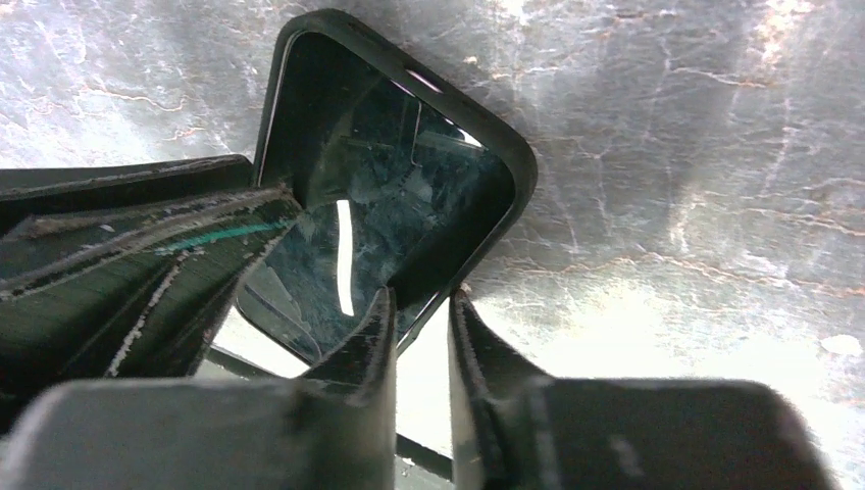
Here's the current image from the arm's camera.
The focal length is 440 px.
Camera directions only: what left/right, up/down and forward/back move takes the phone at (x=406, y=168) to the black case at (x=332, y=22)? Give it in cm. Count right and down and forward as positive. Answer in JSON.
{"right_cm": -1.7, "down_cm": -3.3, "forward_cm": -1.1}
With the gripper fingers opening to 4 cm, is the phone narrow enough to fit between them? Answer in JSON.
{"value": false}
